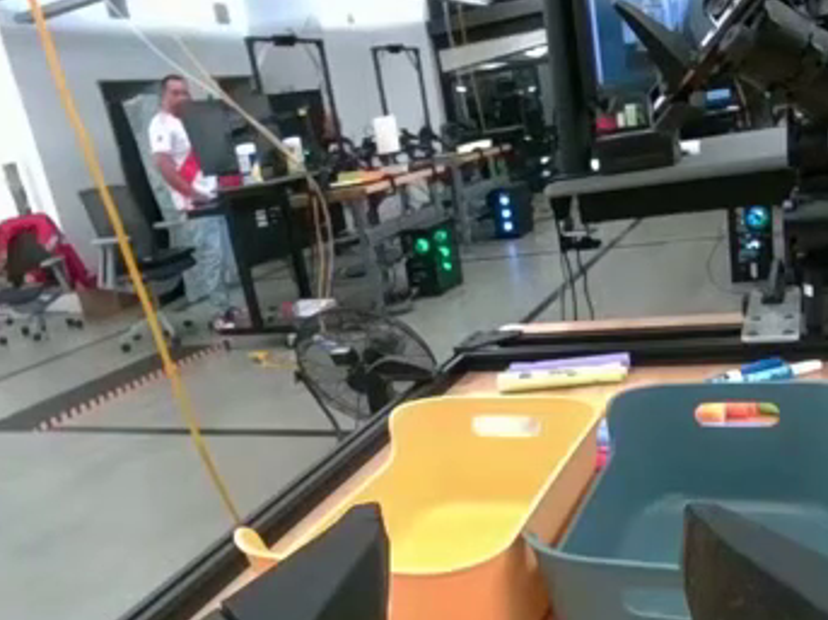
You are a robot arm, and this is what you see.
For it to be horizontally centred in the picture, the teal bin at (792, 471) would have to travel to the left.
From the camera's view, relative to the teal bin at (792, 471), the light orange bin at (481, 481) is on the left.
